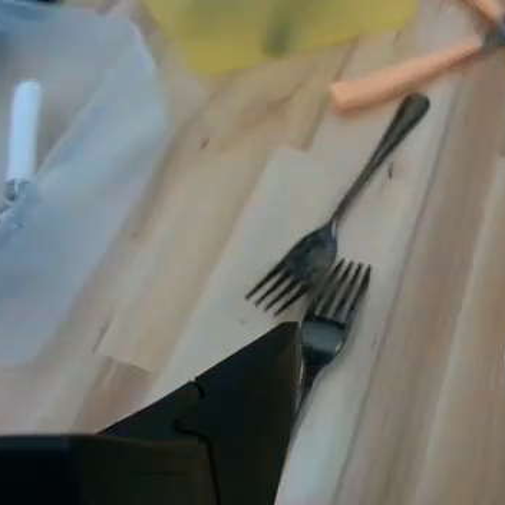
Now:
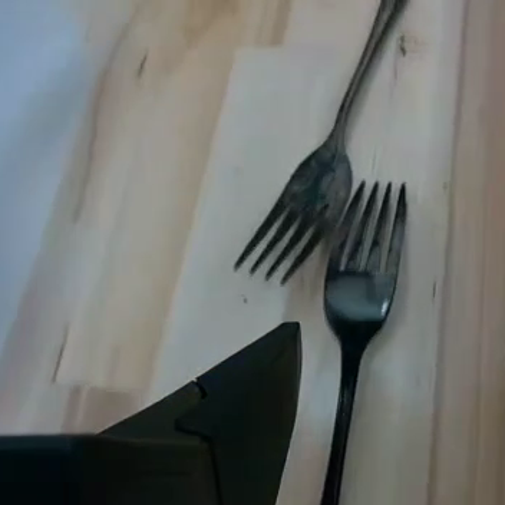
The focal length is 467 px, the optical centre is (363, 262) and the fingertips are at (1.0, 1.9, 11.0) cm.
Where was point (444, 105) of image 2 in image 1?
[408, 218]
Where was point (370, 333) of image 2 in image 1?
[324, 363]
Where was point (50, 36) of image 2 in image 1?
[144, 109]
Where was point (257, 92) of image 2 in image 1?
[283, 180]
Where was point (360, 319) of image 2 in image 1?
[321, 350]
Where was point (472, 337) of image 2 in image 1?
[392, 378]
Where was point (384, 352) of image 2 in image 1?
[331, 377]
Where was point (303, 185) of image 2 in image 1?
[298, 253]
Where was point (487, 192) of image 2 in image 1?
[423, 284]
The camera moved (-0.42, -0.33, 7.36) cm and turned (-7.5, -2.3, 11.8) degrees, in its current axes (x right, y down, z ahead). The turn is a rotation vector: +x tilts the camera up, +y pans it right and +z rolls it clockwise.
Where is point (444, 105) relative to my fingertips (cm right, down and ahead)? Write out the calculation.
In image 1: (408, 218)
Lens distortion: small
Without the rotation = (408, 218) rotated by (7.5, 2.3, -11.8) degrees = (411, 145)
Parallax in y = 145 - 105 = 40 px
Pixels from centre = 145 - 262 = -117 px
Depth = (focal length × move down - pixels from centre × move ahead) / parallax = (467 × (-0.33) - (-117) × 7.36) / 40 = (-154.11 - (-861.12)) / 40 = 707.01 / 40 = 17.7 cm
Right of the camera = (x - centre x) × depth / focal length = (444 - 363) × 17.7 / 467 = 3.1 cm
Down from the camera = (y - centre y) × depth / focal length = (105 - 262) × 17.7 / 467 = -6.0 cm
Offset = (right, down, depth) - fingertips = (3.1, -6.0, 17.7) - (1.0, 1.9, 11.0) = (2.1, -7.9, 6.7) cm
Between the fingers? no
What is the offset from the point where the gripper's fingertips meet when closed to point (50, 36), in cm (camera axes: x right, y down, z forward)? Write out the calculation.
In image 1: (144, 109)
Lens distortion: small
Without the rotation = (144, 109) rotated by (7.5, 2.3, -11.8) degrees = (123, 91)
Parallax in x = 123 - 50 = 73 px
Pixels from centre = 123 - 363 = -240 px
Depth = (focal length × move right - pixels from centre × move ahead) / parallax = (467 × (-0.42) - (-240) × 7.36) / 73 = (-196.14 - (-1766.4)) / 73 = 1570.26 / 73 = 21.5 cm
Right of the camera ≈ -14.6 cm
Down from the camera ≈ -10.6 cm
Offset = (right, down, depth) - fingertips = (-14.6, -10.6, 21.5) - (1.0, 1.9, 11.0) = (-15.6, -12.5, 10.5) cm
Between the fingers? no
